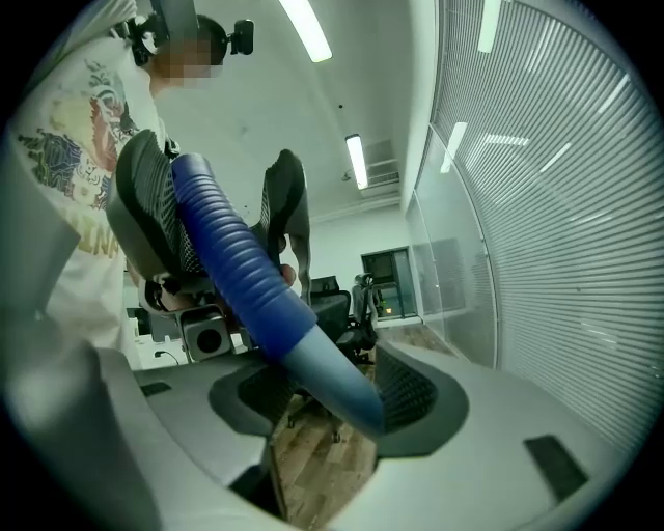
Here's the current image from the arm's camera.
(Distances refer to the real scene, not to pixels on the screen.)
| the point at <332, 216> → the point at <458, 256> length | 3.41m. |
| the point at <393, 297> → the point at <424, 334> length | 1.60m. |
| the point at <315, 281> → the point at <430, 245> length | 1.94m. |
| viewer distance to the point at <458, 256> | 1.47m. |
